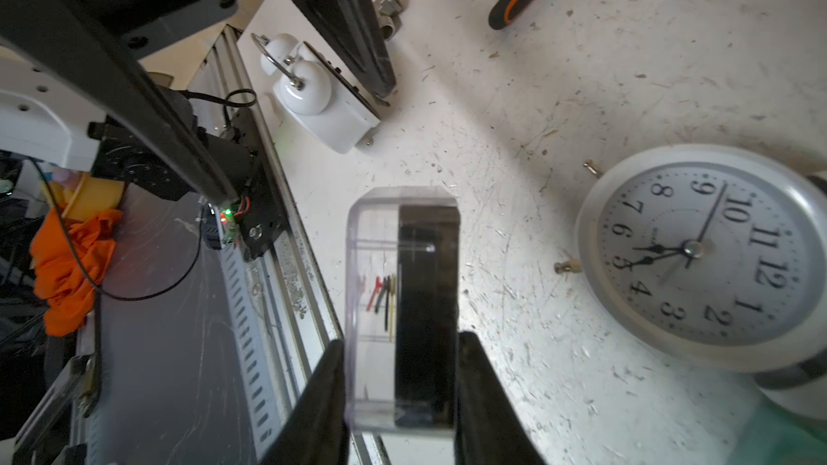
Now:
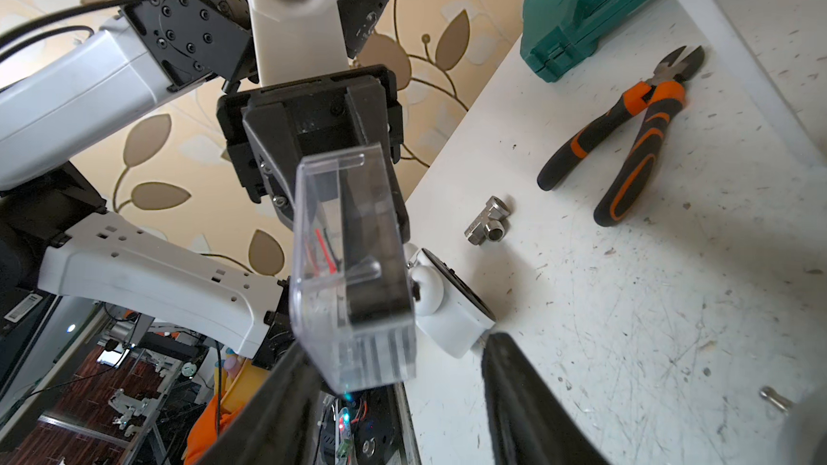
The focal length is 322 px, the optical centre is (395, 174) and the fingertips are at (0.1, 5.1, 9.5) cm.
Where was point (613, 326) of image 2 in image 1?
[484, 121]
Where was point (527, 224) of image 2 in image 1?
[420, 23]
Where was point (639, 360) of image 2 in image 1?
[498, 147]
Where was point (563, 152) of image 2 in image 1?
out of view
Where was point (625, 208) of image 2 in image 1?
[517, 11]
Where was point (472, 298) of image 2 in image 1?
[360, 98]
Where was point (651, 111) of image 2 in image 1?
out of view
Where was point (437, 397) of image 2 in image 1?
[321, 187]
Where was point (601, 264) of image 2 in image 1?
[484, 67]
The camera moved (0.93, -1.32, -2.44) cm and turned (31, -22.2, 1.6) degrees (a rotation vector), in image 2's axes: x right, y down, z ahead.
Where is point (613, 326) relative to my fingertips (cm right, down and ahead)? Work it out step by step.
Same point in image 1: (484, 121)
Lens distortion: small
Corrected for the turn = (484, 121) rotated by (-31, 22.2, -1.6) degrees = (660, 307)
Disparity in x = 660 - 613 = 47 px
Pixels from centre = 660 - 395 = 265 px
Depth = (focal length * move right - pixels from centre * move ahead) / disparity = (322 * 0.93 - 265 * (-2.44)) / 47 = (299.46 - (-646.6)) / 47 = 946.06 / 47 = 20.1 cm
Right of the camera ≈ 13.6 cm
Down from the camera ≈ 8.9 cm
From the fingertips = (right, down, depth) - fingertips = (13.6, 8.9, 20.1) - (0.1, 5.1, 9.5) = (13.5, 3.8, 10.6) cm
Between the fingers? no
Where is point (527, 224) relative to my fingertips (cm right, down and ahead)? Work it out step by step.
Same point in image 1: (420, 23)
Lens distortion: small, but non-square pixels can throw off triangulation
Depth ≈ 31.0 cm
Right of the camera ≈ 12.7 cm
Down from the camera ≈ 4.5 cm
From the fingertips = (right, down, depth) - fingertips = (12.7, 4.5, 31.0) - (0.1, 5.1, 9.5) = (12.6, -0.6, 21.5) cm
Between the fingers? no
